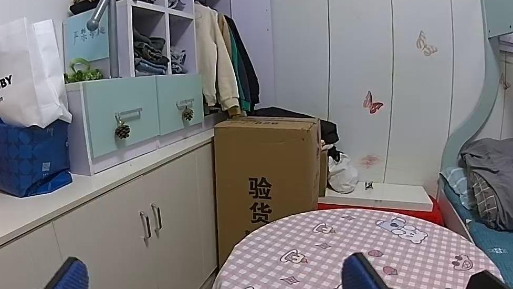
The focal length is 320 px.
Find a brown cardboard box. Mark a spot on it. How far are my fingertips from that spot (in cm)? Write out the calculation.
Where the fingertips would meet: pixel (212, 253), depth ≈ 13.1 cm
Brown cardboard box: pixel (267, 162), depth ≈ 139.6 cm
Ahead = object depth - fingertip depth = 139.6 - 13.1 = 126.5 cm
Right of the fingertips ≈ 23.8 cm
Down from the fingertips ≈ -6.3 cm
Straight-line distance = √(ahead² + right² + down²) = √(126.5² + 23.8² + (-6.3)²) = 128.9 cm
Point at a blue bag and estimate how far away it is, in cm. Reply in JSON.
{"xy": [22, 162], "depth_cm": 80.0}
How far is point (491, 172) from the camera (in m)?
1.157
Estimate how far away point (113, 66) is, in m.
1.093
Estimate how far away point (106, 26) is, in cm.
105.2
